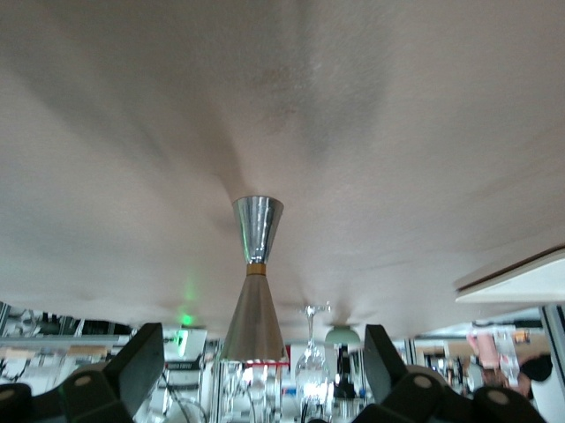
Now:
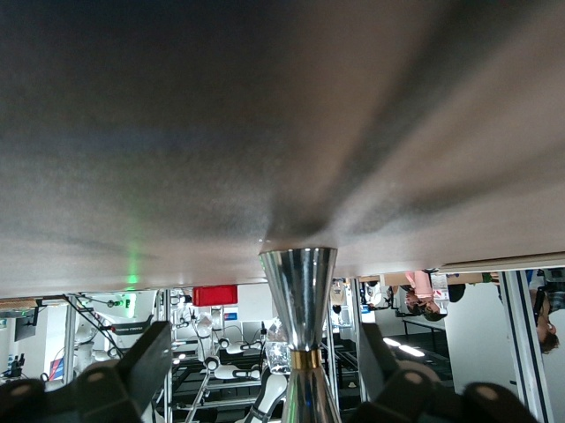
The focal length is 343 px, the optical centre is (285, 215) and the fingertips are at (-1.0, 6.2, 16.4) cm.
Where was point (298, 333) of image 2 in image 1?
[249, 252]
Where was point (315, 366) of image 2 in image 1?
[259, 274]
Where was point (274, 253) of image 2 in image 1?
[240, 200]
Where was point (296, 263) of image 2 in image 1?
[248, 201]
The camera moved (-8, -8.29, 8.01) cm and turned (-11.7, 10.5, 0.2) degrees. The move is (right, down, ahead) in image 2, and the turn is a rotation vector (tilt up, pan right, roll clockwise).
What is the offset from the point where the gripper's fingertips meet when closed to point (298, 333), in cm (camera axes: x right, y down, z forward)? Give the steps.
Same point in image 1: (249, 252)
Lens distortion: small
With the camera's turn undone = (249, 252) rotated by (11.7, -10.5, -0.2) degrees = (183, 182)
Disparity in y = 182 - 333 = -151 px
Pixels from centre = 182 - 215 = -33 px
Depth = (focal length * move down - pixels from centre * move ahead) / disparity = (343 * (-8.29) - (-33) * 8.01) / (-151) = (-2843.47 - (-264.33)) / (-151) = -2579.14 / (-151) = 17.1 cm
Right of the camera = (x - centre x) * depth / focal length = (298 - 285) * 17.1 / 343 = 0.6 cm
Down from the camera = (y - centre y) * depth / focal length = (333 - 215) * 17.1 / 343 = 5.9 cm
Offset = (right, down, depth) - fingertips = (0.6, 5.9, 17.1) - (-1.0, 6.2, 16.4) = (1.6, -0.3, 0.7) cm
Between the fingers? maybe
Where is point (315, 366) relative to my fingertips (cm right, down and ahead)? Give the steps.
Same point in image 1: (259, 274)
Lens distortion: small
With the camera's turn undone = (259, 274) rotated by (11.7, -10.5, -0.2) degrees = (195, 204)
Disparity in y = 204 - 366 = -162 px
Pixels from centre = 204 - 215 = -11 px
Depth = (focal length * move down - pixels from centre * move ahead) / disparity = (343 * (-8.29) - (-11) * 8.01) / (-162) = (-2843.47 - (-88.11)) / (-162) = -2755.36 / (-162) = 17.0 cm
Right of the camera = (x - centre x) * depth / focal length = (315 - 285) * 17.0 / 343 = 1.5 cm
Down from the camera = (y - centre y) * depth / focal length = (366 - 215) * 17.0 / 343 = 7.5 cm
Offset = (right, down, depth) - fingertips = (1.5, 7.5, 17.0) - (-1.0, 6.2, 16.4) = (2.5, 1.3, 0.6) cm
Between the fingers? maybe
